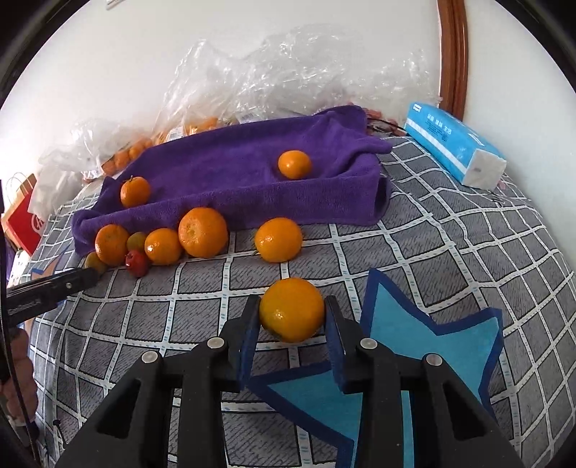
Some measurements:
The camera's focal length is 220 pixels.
(1) Which object has less sideways clearance from the picture's right border, the blue tissue pack or the smooth oval orange fruit at pixel column 295, row 165?
Solution: the blue tissue pack
(2) Is this statement true or false: the blue tissue pack is not to the right of the smooth oval orange fruit at pixel column 295, row 165?
Solution: false
(3) If y coordinates were measured upward from the bottom edge of the photo, which of the blue tissue pack or the round orange citrus fruit at pixel column 279, row 238 would have the larger y?
Solution: the blue tissue pack
